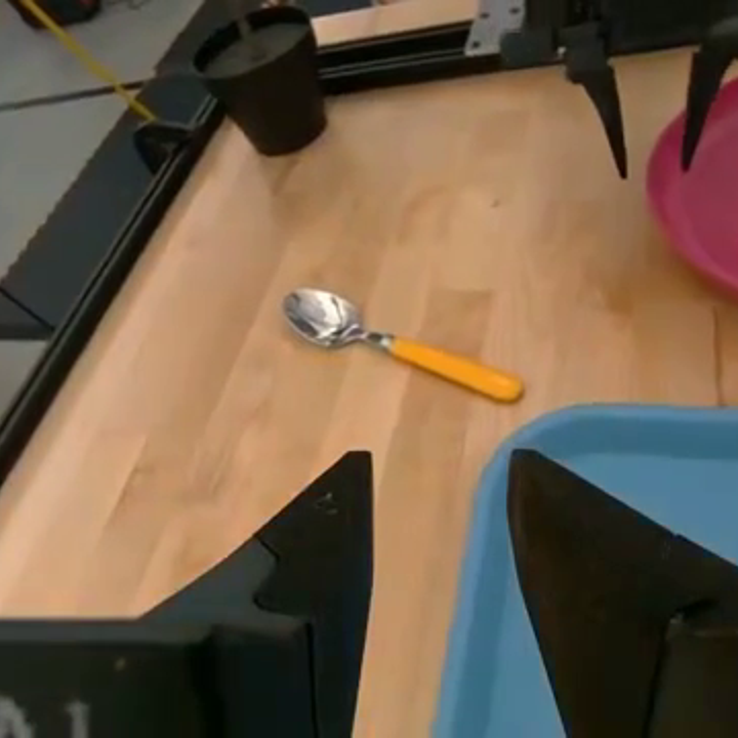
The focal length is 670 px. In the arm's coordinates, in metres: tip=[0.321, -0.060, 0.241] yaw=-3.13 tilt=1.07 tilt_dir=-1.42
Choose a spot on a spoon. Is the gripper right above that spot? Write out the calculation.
Spoon: pixel (322, 316)
Going straight down, the gripper lands: below the picture
Gap right in the picture: about -0.111 m
Gap up in the picture: about 0.283 m
Picture right, in the arm's axes = (cos(yaw), sin(yaw)) = (cos(-3.13), sin(-3.13)) = (-1.000, -0.012)
Picture up, in the arm's axes = (-sin(yaw), cos(yaw)) = (0.012, -1.000)
Move = gap right * picture right + gap up * picture up = -0.111 * (-1.000, -0.012) + 0.283 * (0.012, -1.000) = (0.114, -0.282) m
Target = tip + move = (0.321, -0.060) + (0.114, -0.282) = (0.435, -0.342) m
Length of the move = sqrt(0.114^2 + (-0.282)^2) = 0.304 m
Lined up (within 0.02 m)? 0.304 >= 0.02, so no
